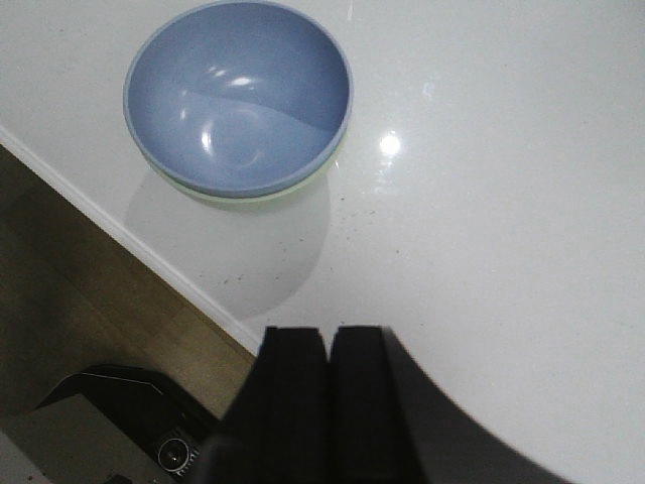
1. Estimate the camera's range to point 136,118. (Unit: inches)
12 inches.
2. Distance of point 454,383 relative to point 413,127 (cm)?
18 centimetres.
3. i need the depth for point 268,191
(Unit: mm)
276 millimetres.
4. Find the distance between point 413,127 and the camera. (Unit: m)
0.37 metres.
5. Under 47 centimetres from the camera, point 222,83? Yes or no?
Yes.
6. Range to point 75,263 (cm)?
115 centimetres.
